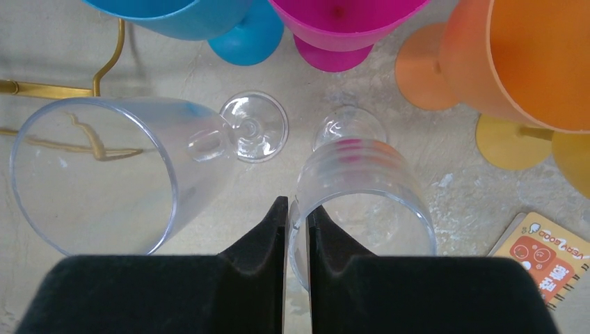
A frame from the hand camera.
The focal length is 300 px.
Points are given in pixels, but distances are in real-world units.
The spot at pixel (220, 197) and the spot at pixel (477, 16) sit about 10 inches from each other.
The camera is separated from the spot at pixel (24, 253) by 14 inches.
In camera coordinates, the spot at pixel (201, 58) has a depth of 11 inches.
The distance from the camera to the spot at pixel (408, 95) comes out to 11 inches.
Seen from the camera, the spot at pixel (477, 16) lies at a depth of 5 inches.
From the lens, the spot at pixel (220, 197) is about 12 inches away.
